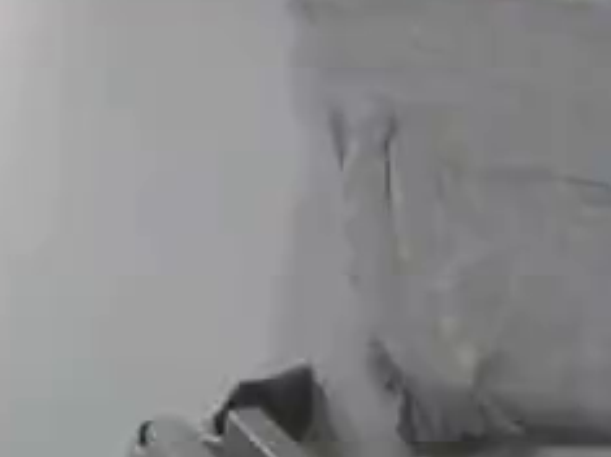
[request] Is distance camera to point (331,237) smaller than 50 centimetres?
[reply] yep
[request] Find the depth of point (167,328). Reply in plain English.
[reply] I'd estimate 24.6 centimetres.
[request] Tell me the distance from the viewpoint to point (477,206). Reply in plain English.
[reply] Around 31.8 centimetres.
